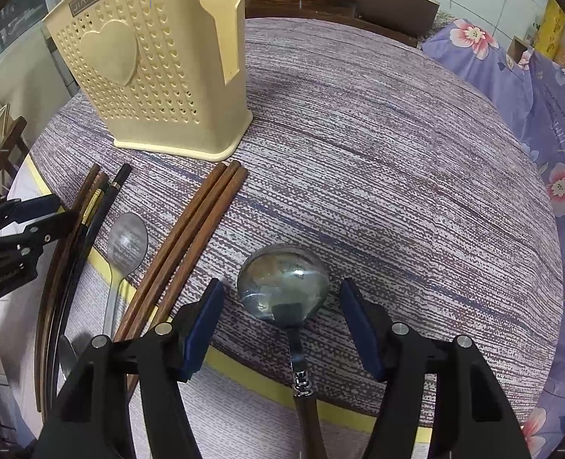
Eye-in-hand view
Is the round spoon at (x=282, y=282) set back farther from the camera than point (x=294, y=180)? No
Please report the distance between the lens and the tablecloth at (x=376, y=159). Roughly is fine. 162 millimetres
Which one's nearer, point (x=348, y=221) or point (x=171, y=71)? Point (x=171, y=71)
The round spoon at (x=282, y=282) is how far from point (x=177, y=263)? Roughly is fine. 67 millimetres
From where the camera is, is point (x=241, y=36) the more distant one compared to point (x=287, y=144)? No
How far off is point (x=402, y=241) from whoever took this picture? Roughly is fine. 135 millimetres
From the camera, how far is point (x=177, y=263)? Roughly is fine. 128 millimetres
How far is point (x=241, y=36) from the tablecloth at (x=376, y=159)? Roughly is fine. 132 millimetres
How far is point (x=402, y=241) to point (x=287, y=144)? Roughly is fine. 107 millimetres
